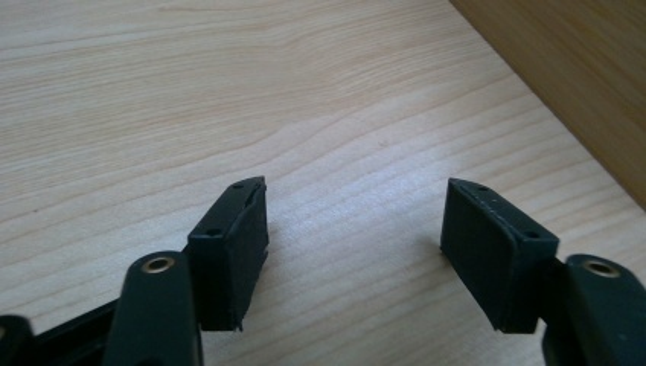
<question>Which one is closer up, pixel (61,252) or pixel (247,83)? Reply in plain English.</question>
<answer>From the camera's viewpoint, the closer of pixel (61,252) and pixel (247,83) is pixel (61,252).</answer>
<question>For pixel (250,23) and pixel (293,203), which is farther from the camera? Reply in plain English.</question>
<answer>Of the pair pixel (250,23) and pixel (293,203), the one farther out is pixel (250,23).</answer>
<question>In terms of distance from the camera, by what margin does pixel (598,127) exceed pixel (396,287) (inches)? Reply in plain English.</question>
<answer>The front-to-back separation from pixel (396,287) back to pixel (598,127) is 0.8 inches.</answer>
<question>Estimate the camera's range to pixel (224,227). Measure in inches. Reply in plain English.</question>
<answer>The camera sees pixel (224,227) at a depth of 2.7 inches.</answer>
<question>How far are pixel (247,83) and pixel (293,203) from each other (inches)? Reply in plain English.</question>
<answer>Taking depth into account, pixel (247,83) and pixel (293,203) are 2.5 inches apart.</answer>
